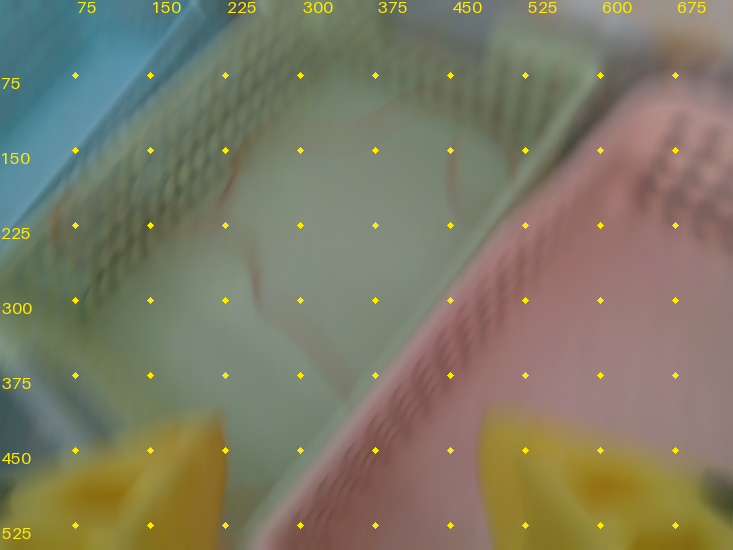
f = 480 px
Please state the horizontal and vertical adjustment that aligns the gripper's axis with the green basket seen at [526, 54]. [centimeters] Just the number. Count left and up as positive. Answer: [-9.2, 6.0]
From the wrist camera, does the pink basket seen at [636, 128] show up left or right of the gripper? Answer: right
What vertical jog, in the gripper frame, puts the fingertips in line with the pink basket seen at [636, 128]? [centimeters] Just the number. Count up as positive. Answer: 2.9
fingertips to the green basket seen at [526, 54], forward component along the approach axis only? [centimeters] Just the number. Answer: 19.9
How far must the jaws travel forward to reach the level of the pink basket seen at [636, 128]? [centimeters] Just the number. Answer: 16.3
